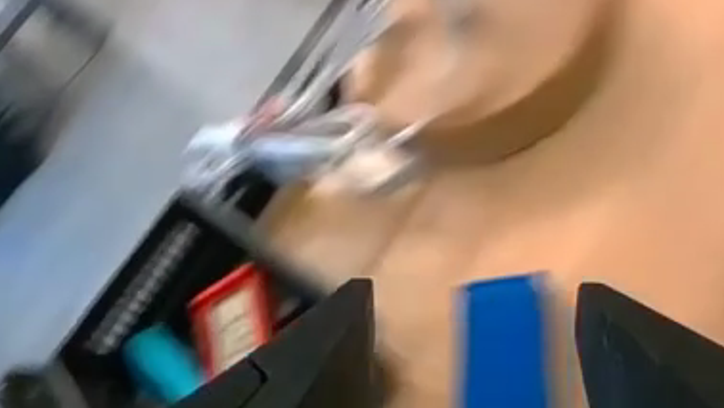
depth reading for the spot at pixel (x=121, y=169) (feet): 7
distance camera to the spot at pixel (x=45, y=27) (feet): 10
farther item, the spot at pixel (x=150, y=112) vs the spot at pixel (x=667, y=148): spot at pixel (x=150, y=112)
